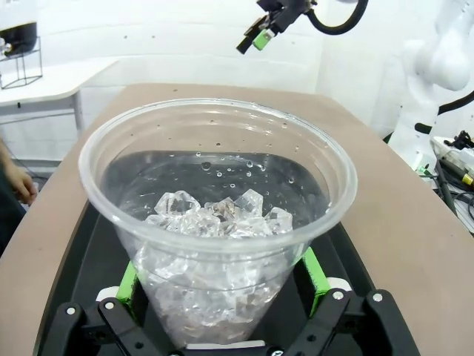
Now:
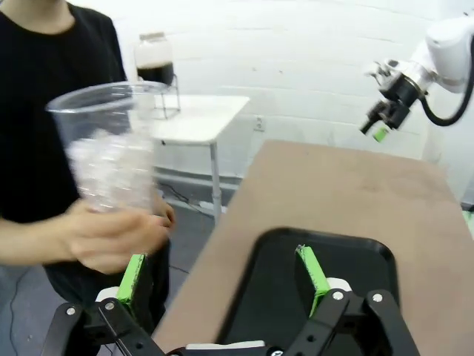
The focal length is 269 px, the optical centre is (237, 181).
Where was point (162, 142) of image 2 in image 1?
[18, 103]
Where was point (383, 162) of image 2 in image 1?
[270, 94]
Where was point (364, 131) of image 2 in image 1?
[242, 50]
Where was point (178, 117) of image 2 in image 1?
[39, 81]
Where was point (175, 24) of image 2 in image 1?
out of view
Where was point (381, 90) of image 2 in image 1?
[261, 3]
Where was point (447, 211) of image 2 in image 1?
[358, 132]
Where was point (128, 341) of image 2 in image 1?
on the gripper
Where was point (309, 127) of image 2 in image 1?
hidden
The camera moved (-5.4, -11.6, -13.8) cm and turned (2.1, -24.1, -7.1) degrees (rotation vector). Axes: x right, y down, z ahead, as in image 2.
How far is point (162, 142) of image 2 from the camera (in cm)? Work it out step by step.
In image 1: (18, 103)
Lens distortion: too large to triangulate
Depth by eye ≈ 91.8 cm
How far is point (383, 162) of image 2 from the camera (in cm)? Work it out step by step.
In image 1: (270, 94)
Lens distortion: too large to triangulate
Depth by eye ≈ 71.6 cm
